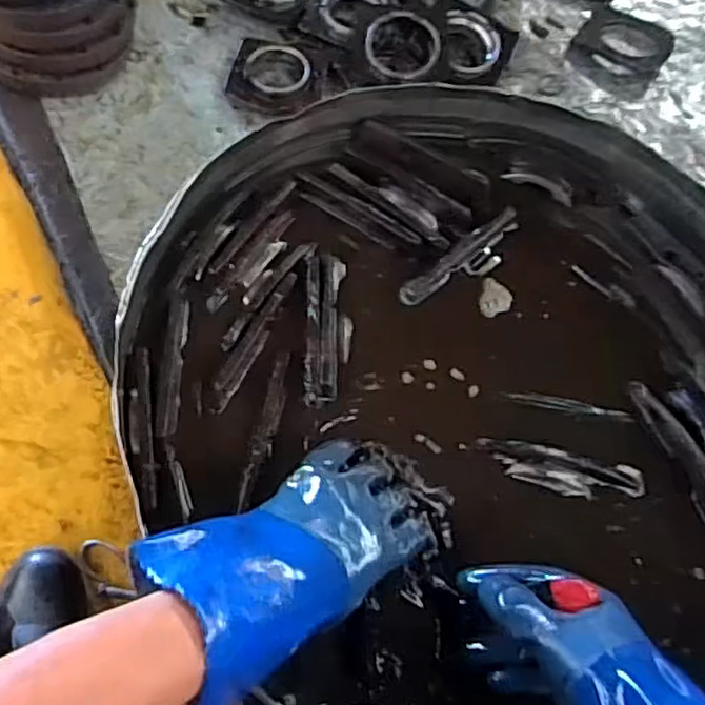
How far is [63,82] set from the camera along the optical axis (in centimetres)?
104.3

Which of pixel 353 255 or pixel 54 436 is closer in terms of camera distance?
pixel 353 255

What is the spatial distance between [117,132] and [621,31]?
0.912 m

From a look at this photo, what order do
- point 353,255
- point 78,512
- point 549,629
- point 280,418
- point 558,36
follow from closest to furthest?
point 549,629
point 280,418
point 353,255
point 78,512
point 558,36

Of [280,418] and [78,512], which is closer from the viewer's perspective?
[280,418]

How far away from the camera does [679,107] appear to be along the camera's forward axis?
52.81 inches

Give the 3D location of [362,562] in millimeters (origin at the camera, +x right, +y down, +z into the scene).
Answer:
(2, 139, 501)

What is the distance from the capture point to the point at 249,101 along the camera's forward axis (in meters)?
1.151

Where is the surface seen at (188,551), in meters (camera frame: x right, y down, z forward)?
(-0.105, 0.123, 0.448)

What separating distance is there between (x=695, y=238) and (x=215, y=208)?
17.68 inches

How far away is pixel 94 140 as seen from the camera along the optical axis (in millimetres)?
1056

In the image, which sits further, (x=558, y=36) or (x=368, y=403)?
(x=558, y=36)

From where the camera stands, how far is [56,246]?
990mm

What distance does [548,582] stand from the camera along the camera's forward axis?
52.2 cm

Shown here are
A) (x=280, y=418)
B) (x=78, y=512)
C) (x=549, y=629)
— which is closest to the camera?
(x=549, y=629)

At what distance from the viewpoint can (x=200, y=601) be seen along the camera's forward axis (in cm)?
40.9

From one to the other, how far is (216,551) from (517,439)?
30.1 centimetres

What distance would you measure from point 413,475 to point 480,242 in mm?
221

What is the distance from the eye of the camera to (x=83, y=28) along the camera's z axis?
99.5 centimetres

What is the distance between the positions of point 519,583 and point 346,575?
12.6 centimetres

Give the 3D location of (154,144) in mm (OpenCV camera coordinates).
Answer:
(-314, -324, 1085)

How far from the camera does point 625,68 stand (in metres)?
1.336

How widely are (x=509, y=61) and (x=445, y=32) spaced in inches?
5.06
